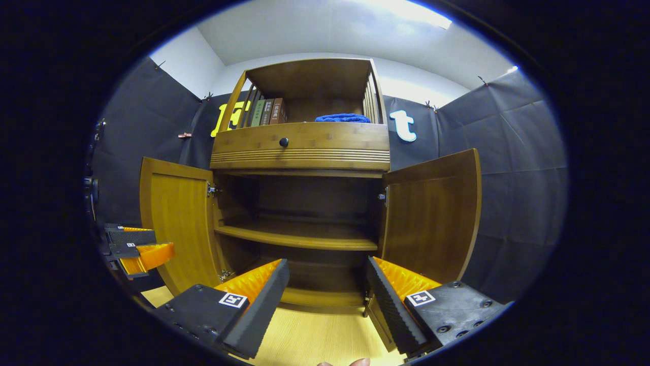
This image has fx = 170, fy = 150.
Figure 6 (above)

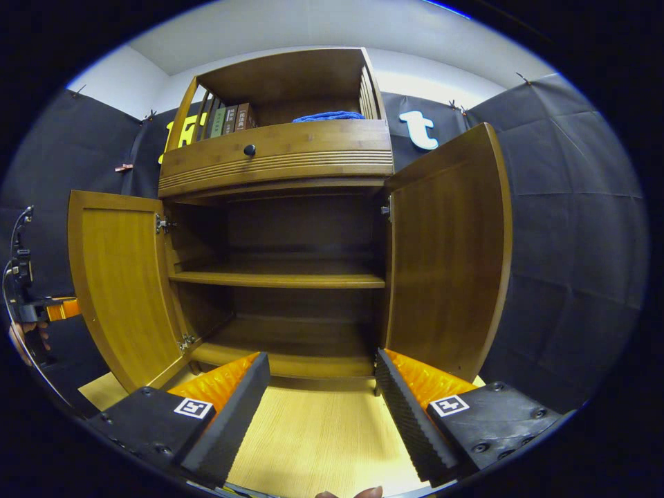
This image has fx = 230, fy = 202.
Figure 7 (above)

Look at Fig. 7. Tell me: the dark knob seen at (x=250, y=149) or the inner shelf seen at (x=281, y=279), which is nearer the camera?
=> The dark knob.
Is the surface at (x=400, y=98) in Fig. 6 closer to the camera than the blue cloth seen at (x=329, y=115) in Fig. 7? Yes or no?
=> No.
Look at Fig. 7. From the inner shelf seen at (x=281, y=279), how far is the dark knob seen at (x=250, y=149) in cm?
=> Approximately 32.0 centimeters.
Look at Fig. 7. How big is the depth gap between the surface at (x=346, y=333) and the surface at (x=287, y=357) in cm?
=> Approximately 16.4 centimeters.
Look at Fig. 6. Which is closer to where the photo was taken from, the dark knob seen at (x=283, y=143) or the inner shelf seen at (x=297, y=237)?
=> The dark knob.
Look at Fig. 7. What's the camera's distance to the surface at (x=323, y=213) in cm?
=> Approximately 75.7 centimeters.
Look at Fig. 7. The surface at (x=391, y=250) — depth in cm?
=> Approximately 40.2 centimeters.
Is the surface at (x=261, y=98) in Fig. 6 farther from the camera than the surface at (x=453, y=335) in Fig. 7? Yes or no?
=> Yes.
